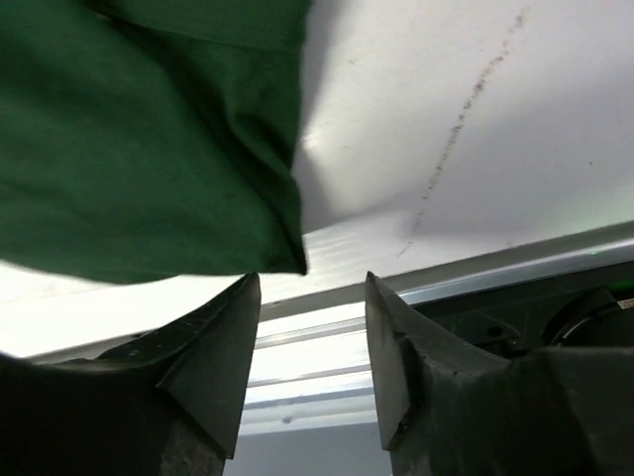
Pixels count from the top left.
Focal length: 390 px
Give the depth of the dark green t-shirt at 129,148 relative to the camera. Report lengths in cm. 15.5 cm
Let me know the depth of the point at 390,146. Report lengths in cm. 15.1 cm
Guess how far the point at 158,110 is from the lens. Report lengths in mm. 145 mm
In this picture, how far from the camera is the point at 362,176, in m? 0.159 m
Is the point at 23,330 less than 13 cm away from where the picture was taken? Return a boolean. false
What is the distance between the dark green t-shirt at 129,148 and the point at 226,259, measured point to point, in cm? 6.2 cm
